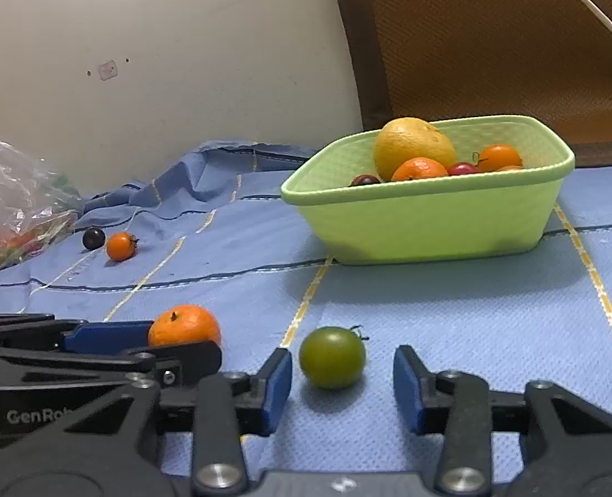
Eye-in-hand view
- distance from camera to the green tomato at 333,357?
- 140 millimeters
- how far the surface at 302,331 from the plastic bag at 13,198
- 566 millimeters
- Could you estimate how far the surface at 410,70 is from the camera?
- 435 millimeters
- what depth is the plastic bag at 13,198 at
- 522 millimeters
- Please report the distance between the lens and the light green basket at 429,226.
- 214 millimeters
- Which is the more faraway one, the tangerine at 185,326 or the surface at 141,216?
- the surface at 141,216
